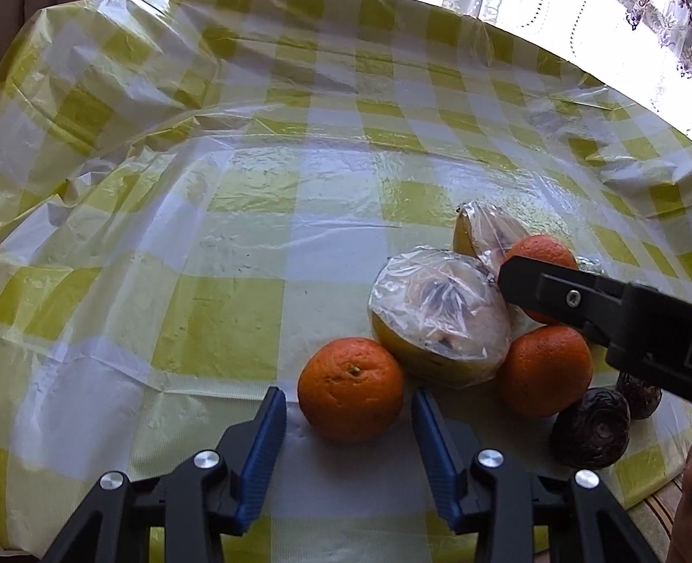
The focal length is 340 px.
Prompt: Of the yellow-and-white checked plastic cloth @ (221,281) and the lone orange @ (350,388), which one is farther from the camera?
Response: the yellow-and-white checked plastic cloth

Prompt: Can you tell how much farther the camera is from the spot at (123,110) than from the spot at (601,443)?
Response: 0.147 metres

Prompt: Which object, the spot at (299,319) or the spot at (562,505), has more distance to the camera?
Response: the spot at (299,319)

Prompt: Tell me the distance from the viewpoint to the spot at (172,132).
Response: 0.260 metres

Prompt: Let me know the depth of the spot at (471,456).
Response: 0.072 metres

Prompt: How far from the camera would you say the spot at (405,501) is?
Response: 0.103 metres

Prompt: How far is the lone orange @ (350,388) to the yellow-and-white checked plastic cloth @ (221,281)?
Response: 0.095 metres

